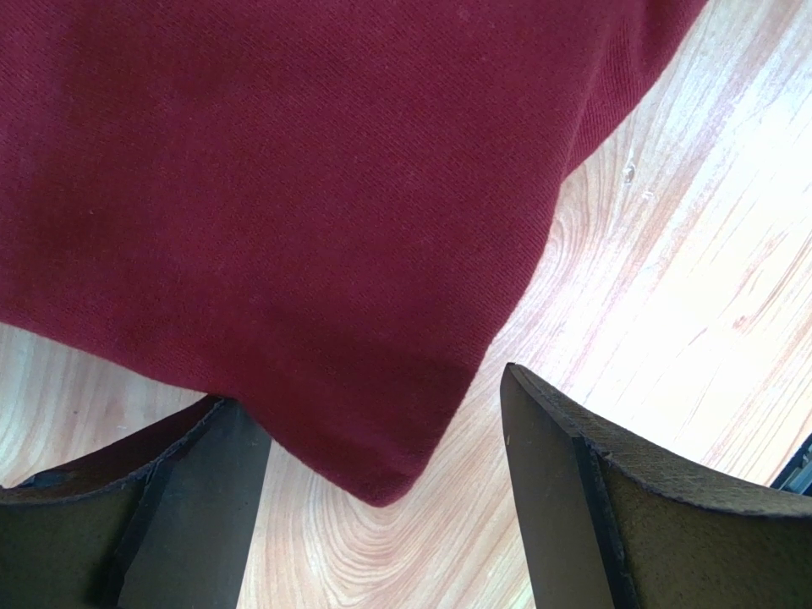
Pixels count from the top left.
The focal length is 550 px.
Check whether the red cloth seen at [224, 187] sits less than 0.03 m away from the jaw tips. Answer in JSON.
Answer: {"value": false}
